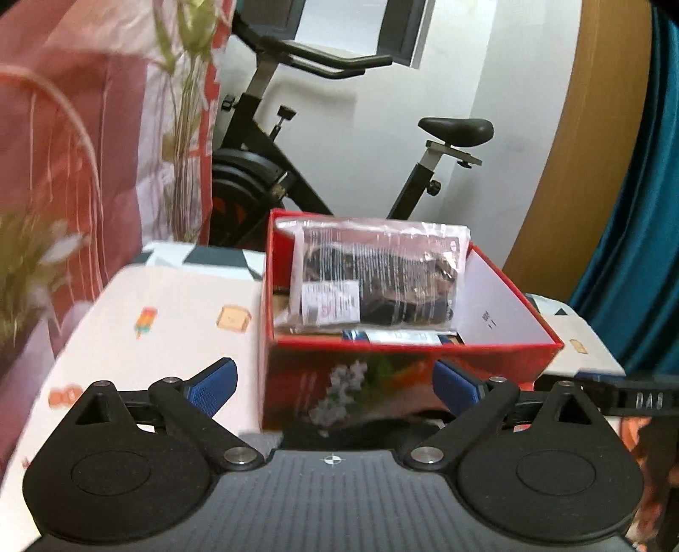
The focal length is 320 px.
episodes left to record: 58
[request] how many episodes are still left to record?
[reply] 58 episodes
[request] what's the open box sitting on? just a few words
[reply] a table with a white printed cloth
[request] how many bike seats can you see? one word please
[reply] one
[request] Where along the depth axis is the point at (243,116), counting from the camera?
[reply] Around 30.5 inches
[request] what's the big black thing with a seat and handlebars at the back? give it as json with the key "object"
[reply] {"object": "exercise bike"}
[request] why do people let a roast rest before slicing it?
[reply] resting helps the meat hold onto its juices when you cut it.
